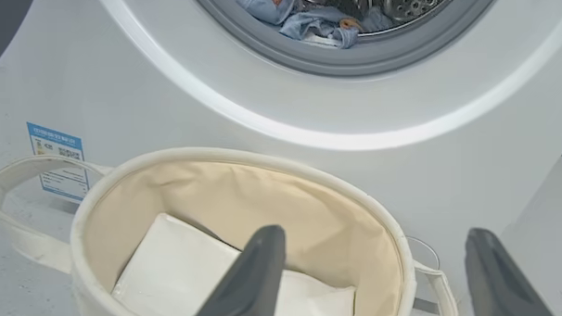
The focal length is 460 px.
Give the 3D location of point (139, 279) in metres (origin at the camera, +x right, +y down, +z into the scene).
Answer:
(-0.140, 0.124, 0.494)

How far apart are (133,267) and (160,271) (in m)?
0.027

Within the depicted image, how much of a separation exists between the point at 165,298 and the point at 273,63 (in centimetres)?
26.7

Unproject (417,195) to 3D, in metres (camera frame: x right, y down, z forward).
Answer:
(0.159, 0.045, 0.517)

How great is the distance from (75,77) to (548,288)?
78.0cm

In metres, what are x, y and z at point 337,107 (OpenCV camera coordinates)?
(0.061, -0.055, 0.506)

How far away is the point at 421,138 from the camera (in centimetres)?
47.4

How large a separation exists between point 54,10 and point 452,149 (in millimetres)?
426

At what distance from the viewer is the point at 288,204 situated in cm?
54.2

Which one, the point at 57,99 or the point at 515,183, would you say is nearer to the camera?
the point at 515,183

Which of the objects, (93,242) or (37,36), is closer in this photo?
(93,242)

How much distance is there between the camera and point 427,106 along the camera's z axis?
470 mm

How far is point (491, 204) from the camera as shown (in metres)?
0.495

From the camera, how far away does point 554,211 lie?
0.914 meters

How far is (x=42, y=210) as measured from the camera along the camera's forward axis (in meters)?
0.711

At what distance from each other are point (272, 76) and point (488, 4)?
9.16 inches

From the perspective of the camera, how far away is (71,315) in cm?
58.4

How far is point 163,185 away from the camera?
53.1cm

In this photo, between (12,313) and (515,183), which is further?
(12,313)

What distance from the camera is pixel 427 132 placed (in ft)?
1.551

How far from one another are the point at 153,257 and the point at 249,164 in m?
0.140
